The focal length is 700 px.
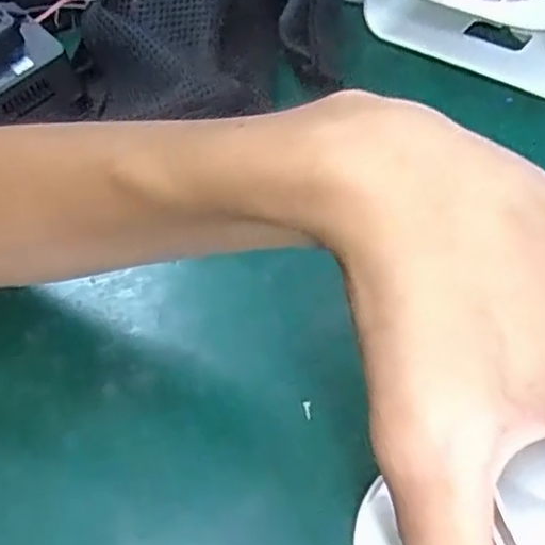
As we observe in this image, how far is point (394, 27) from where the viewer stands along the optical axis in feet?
1.51

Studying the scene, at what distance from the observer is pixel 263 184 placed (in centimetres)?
18.2

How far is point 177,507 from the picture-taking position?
0.883ft

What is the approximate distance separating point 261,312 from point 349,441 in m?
0.07

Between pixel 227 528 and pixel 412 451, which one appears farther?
pixel 227 528

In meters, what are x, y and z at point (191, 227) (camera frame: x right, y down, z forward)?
(-0.024, -0.014, 0.207)

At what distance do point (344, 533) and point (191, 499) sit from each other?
57mm

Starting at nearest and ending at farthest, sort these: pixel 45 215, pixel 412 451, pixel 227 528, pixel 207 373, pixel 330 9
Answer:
1. pixel 412 451
2. pixel 45 215
3. pixel 227 528
4. pixel 207 373
5. pixel 330 9

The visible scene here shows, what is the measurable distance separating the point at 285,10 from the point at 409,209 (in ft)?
1.02

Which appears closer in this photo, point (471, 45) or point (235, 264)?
point (235, 264)

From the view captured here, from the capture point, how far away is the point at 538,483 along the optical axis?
0.654 feet

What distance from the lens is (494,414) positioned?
0.16 meters

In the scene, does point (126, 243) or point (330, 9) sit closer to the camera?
point (126, 243)

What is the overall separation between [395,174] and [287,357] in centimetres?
15.4

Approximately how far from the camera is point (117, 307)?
1.070 feet

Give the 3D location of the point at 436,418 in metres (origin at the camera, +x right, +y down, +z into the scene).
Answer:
(0.035, 0.031, 0.157)

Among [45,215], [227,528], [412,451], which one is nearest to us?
[412,451]

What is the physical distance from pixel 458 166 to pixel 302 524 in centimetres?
15.3

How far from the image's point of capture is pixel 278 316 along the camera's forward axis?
0.32 m

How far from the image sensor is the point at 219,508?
0.886 feet

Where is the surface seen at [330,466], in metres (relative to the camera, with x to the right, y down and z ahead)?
(0.021, 0.072, 0.276)

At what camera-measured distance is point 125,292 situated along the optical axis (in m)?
0.33

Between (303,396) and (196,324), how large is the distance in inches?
2.42
